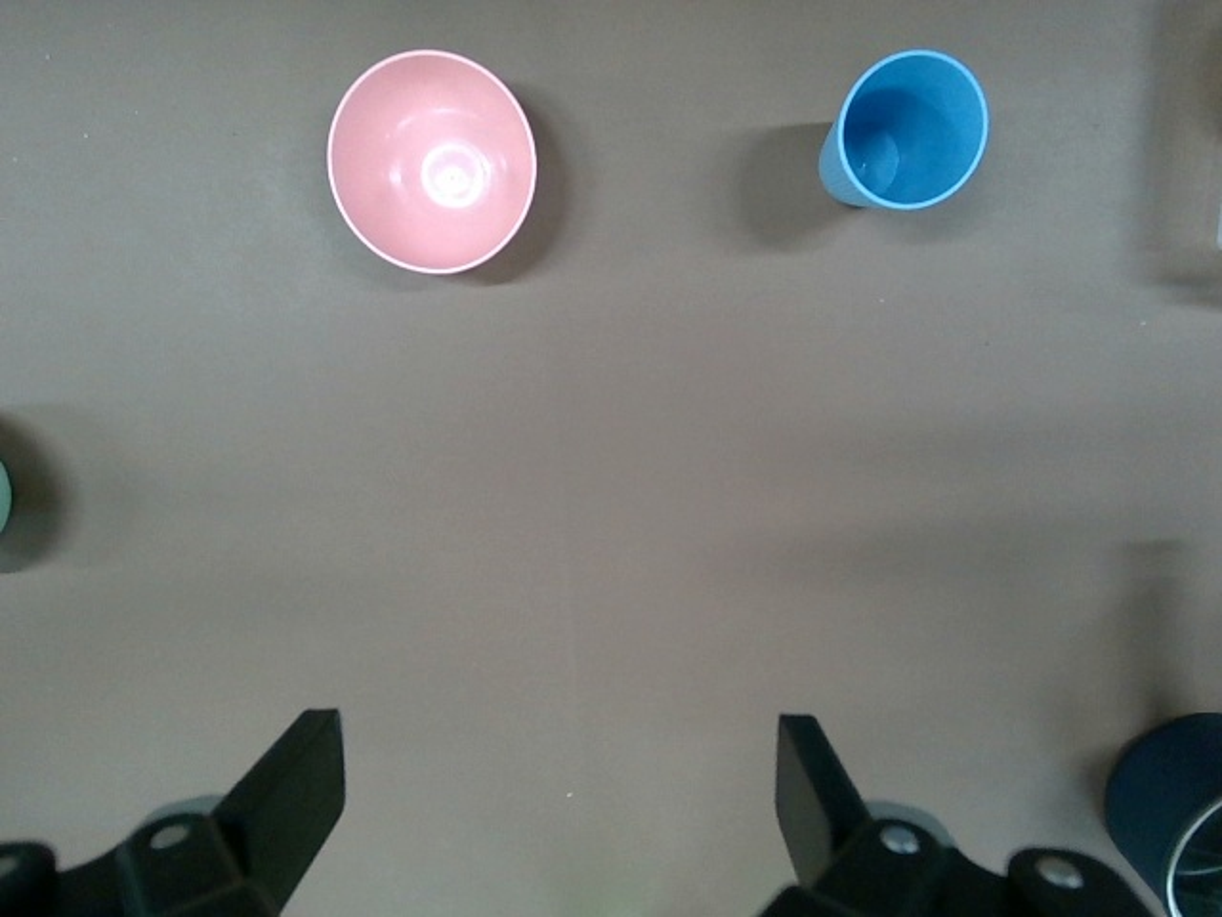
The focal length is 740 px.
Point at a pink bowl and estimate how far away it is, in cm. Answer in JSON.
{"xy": [430, 144], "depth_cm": 50.6}
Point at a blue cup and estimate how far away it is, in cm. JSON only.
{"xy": [905, 142], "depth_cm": 48.8}
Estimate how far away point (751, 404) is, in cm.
55.0
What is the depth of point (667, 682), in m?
0.603
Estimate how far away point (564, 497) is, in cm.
57.1
